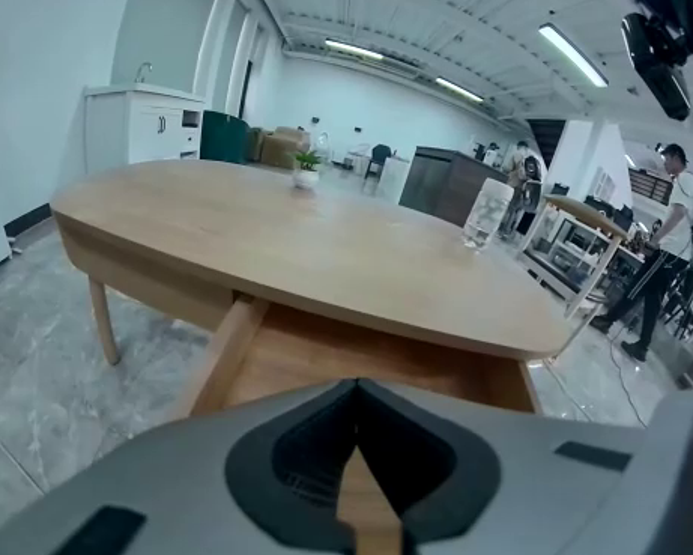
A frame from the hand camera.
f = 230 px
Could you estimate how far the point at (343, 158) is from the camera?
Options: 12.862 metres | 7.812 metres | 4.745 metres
4.745 metres
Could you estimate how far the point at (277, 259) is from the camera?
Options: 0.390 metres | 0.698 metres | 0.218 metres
0.218 metres
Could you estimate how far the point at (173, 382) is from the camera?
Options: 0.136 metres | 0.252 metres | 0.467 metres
0.467 metres
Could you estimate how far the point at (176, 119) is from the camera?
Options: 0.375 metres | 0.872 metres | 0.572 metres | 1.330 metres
1.330 metres
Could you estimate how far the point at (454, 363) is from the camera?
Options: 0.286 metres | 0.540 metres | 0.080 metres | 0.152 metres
0.286 metres
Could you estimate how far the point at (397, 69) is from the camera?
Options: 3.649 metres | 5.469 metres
3.649 metres
